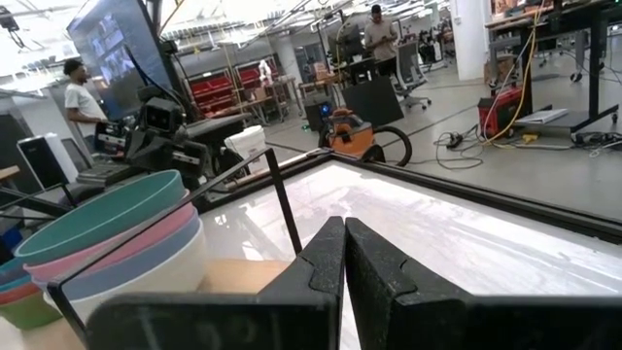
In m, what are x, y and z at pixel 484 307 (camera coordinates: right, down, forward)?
(0.019, 0.015, 0.035)

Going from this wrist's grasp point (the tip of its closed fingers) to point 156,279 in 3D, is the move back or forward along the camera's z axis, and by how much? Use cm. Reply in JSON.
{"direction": "forward", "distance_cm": 18.1}

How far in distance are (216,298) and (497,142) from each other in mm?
3861

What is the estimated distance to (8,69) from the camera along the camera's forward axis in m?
4.070

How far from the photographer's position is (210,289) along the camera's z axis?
342 millimetres

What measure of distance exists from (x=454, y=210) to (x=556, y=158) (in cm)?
293.4

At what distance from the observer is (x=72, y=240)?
0.788 ft

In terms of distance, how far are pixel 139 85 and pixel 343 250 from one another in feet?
4.967

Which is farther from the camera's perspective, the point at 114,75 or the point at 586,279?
the point at 114,75

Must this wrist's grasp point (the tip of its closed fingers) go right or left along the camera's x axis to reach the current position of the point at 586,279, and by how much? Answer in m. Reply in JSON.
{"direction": "right", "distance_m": 0.250}

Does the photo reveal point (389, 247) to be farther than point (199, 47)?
No

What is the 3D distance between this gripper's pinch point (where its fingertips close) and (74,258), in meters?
0.243

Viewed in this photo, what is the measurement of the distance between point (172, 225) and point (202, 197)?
1.727 feet

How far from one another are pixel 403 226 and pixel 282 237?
0.213m

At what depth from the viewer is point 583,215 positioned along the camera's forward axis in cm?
35.5

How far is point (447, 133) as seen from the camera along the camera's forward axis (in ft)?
12.738

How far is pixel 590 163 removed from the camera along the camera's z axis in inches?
98.04

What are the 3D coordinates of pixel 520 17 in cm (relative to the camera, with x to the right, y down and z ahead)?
(188.5, -144.5, 282.2)

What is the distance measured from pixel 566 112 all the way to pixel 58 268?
161.63 inches

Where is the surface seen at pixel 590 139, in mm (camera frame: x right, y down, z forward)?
(2455, -328, 2746)

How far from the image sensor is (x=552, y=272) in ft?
1.024

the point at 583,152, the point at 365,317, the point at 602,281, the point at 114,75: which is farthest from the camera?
the point at 583,152

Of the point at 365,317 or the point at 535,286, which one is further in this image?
the point at 535,286

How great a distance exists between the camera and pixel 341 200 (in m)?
0.579

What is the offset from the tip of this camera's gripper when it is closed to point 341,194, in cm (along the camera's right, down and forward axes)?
(4.3, 1.7, 49.4)

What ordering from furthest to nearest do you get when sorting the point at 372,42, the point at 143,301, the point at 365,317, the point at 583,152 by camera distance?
the point at 372,42 > the point at 583,152 > the point at 365,317 > the point at 143,301

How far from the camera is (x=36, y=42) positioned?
13.450 feet
